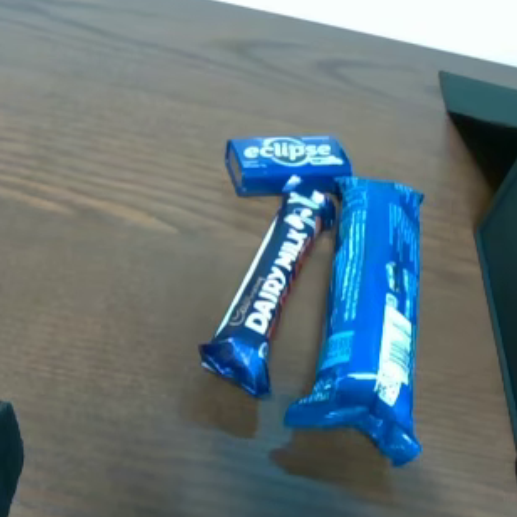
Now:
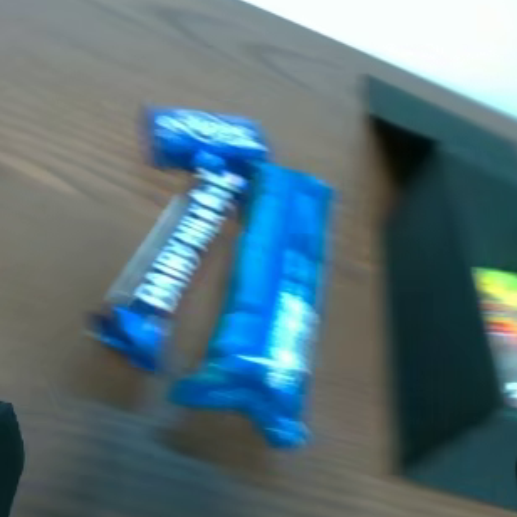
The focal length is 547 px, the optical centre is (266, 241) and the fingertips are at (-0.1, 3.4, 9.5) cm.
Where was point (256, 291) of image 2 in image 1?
[356, 307]
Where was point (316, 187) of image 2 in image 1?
[404, 194]
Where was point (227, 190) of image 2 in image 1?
[317, 210]
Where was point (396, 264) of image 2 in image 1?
[493, 263]
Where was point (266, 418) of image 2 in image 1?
[380, 435]
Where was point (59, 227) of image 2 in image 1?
[165, 266]
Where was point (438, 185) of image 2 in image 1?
out of view
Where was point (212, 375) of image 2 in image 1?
[325, 396]
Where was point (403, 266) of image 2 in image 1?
[503, 264]
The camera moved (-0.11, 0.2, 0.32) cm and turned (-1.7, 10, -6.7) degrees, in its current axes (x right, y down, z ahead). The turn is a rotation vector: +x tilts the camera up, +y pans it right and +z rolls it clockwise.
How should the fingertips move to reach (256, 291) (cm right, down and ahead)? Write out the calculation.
In image 1: (356, 307)
Lens distortion: small
With the camera's turn undone = (356, 307) rotated by (1.7, -10, 6.7) degrees = (253, 294)
Disparity in x = 253 - 256 = -3 px, too small to triangulate
Depth ≈ 25.3 cm
Right of the camera = (x - centre x) * depth / focal length = (256 - 266) * 25.3 / 547 = -0.5 cm
Down from the camera = (y - centre y) * depth / focal length = (291 - 241) * 25.3 / 547 = 2.3 cm
From the fingertips = (right, down, depth) - fingertips = (-0.5, 2.3, 25.3) - (-0.1, 3.4, 9.5) = (-0.4, -1.1, 15.8) cm
Between the fingers? no
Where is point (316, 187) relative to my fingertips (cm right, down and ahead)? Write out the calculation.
In image 1: (404, 194)
Lens distortion: small
With the camera's turn undone = (404, 194) rotated by (1.7, -10, 6.7) degrees = (312, 190)
Disparity in x = 312 - 316 = -4 px, too small to triangulate
Depth ≈ 33.1 cm
Right of the camera = (x - centre x) * depth / focal length = (316 - 266) * 33.1 / 547 = 3.0 cm
Down from the camera = (y - centre y) * depth / focal length = (187 - 241) * 33.1 / 547 = -3.3 cm
From the fingertips = (right, down, depth) - fingertips = (3.0, -3.3, 33.1) - (-0.1, 3.4, 9.5) = (3.1, -6.7, 23.6) cm
Between the fingers? no
